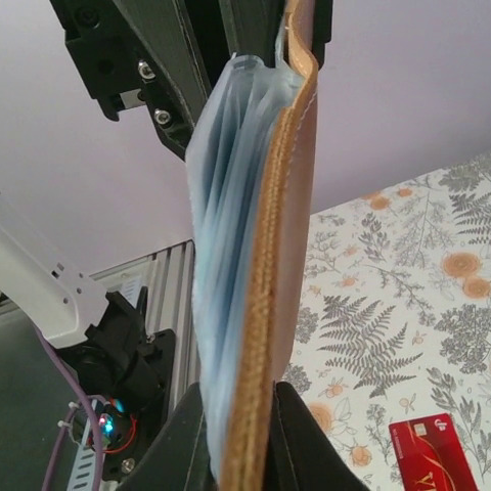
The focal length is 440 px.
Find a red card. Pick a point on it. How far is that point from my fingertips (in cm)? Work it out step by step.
Where the fingertips would meet: at (247, 405), depth ~ 9.5 cm
Red card: at (430, 455), depth ~ 37.0 cm
Forward = object depth - fingertip depth = 37.0 - 9.5 = 27.5 cm
Right of the fingertips ~ 16.1 cm
Down from the fingertips ~ 14.1 cm
Total distance = sqrt(forward**2 + right**2 + down**2) = sqrt(27.5**2 + 16.1**2 + 14.1**2) = 34.8 cm
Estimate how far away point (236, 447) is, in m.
0.063
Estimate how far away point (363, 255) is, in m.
0.585
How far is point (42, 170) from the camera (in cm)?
69.8
